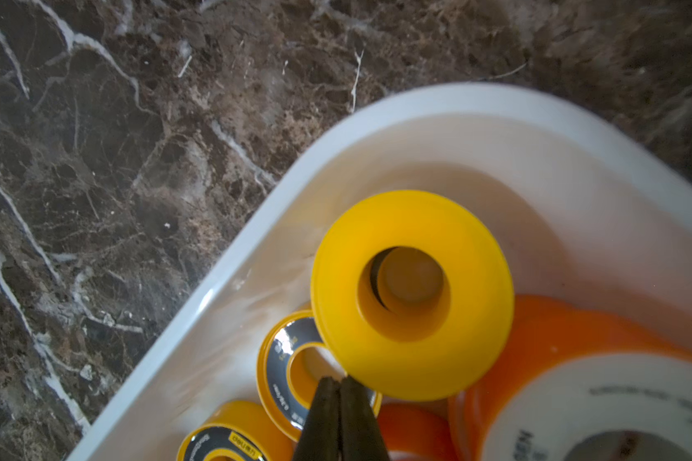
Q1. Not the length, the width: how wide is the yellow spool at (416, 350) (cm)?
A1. 5.6

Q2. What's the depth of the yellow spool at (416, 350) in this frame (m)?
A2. 0.081

